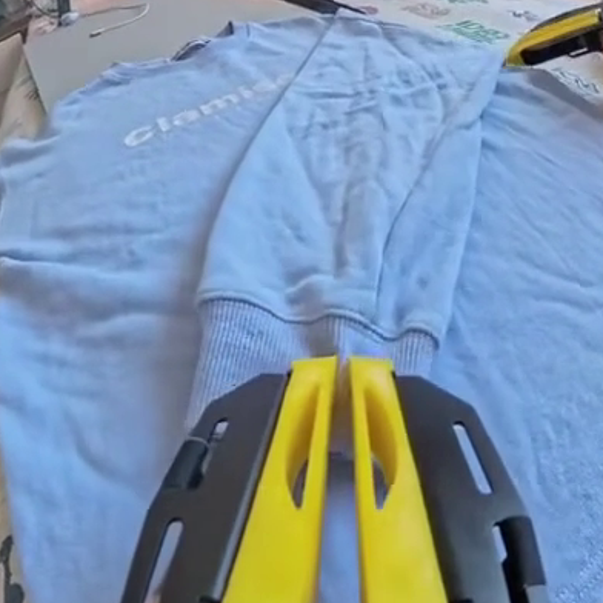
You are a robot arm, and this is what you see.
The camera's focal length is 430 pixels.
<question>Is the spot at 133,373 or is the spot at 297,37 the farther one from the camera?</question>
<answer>Looks like the spot at 297,37.</answer>
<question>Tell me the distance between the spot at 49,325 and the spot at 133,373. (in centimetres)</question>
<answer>About 9.1 centimeters, straight-line.</answer>
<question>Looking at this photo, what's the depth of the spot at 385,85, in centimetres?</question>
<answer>49.5 centimeters, roughly.</answer>
